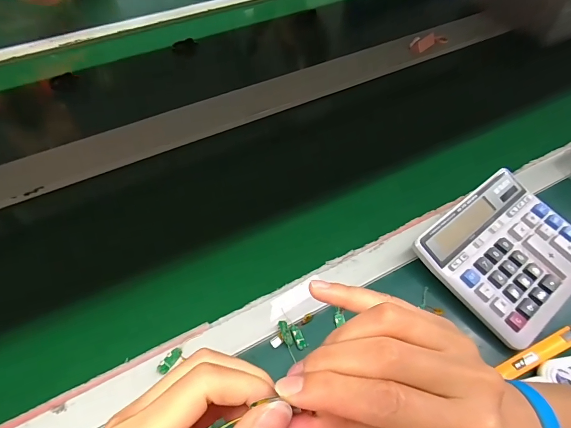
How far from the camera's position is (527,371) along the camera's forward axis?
36.2 centimetres

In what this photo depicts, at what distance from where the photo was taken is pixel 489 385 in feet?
0.504

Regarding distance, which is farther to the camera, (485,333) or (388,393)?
(485,333)

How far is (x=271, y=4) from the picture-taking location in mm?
1159

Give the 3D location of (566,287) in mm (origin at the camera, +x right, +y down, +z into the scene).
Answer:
(323, 84, 403)

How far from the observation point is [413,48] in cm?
70.8

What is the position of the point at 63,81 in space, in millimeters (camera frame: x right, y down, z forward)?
(-421, -251, 689)

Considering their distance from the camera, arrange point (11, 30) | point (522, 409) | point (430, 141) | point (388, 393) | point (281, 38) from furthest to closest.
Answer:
point (281, 38) > point (430, 141) > point (11, 30) > point (522, 409) > point (388, 393)

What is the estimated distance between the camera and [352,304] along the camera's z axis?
187 millimetres

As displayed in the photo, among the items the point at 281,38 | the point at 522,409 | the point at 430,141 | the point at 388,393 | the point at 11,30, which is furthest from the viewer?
the point at 281,38

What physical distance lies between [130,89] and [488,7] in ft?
3.013

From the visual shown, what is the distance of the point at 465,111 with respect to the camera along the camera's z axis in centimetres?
89.1

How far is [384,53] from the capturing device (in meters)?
0.722

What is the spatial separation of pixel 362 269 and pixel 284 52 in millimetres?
1038

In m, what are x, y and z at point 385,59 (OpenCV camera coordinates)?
(0.204, -0.315, 0.725)

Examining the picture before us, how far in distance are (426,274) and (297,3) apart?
3.557 ft

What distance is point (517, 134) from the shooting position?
2.350 feet

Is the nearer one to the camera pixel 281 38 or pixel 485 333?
pixel 485 333

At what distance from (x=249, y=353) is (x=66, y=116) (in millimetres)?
910

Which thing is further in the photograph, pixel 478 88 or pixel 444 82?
pixel 444 82

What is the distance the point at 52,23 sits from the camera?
83.7cm

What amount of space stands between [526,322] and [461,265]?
0.084m

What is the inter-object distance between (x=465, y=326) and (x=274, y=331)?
0.734 ft
